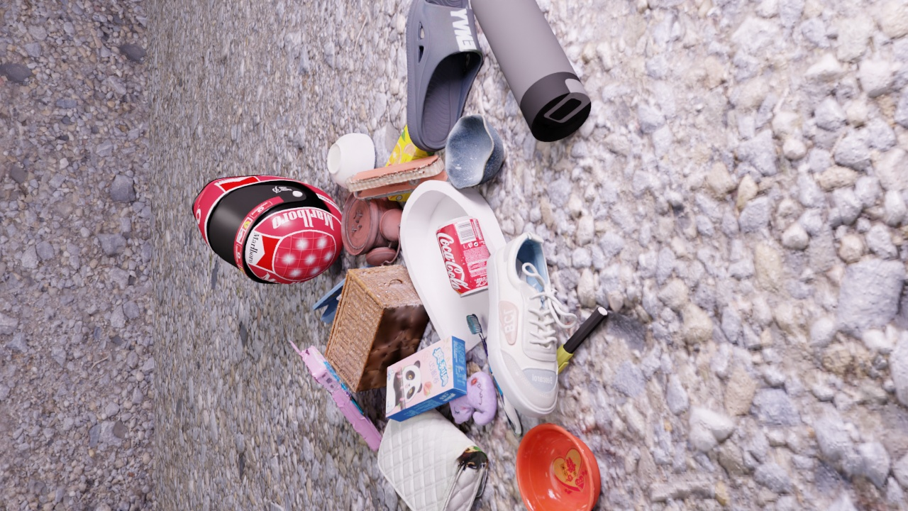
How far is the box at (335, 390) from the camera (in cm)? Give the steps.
Edge pixels: (295, 344), (374, 451)
True size ≈ 23.7 cm
Size in pixels = √((374 − 295)² + (451 − 344)²) = 133 px
Focal length ≈ 650 px
Distance = focal length × true size / size in pixels = 650 × 23.7 / 133 = 115.8 cm
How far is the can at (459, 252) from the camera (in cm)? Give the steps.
Edge pixels: (455, 218), (477, 291)
True size ≈ 10.7 cm
Size in pixels = √((477 − 455)² + (291 − 218)²) = 76 px
Distance = focal length × true size / size in pixels = 650 × 10.7 / 76 = 91.5 cm
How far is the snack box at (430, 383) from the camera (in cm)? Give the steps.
Edge pixels: (386, 398), (466, 363)
True size ≈ 13.4 cm
Size in pixels = √((466 − 386)² + (398 − 363)²) = 87 px
Distance = focal length × true size / size in pixels = 650 × 13.4 / 87 = 100.1 cm
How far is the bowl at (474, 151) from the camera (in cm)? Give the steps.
Edge pixels: (474, 114), (474, 186)
True size ≈ 10.6 cm
Size in pixels = 186 − 114 = 72 px
Distance = focal length × true size / size in pixels = 650 × 10.6 / 72 = 95.7 cm
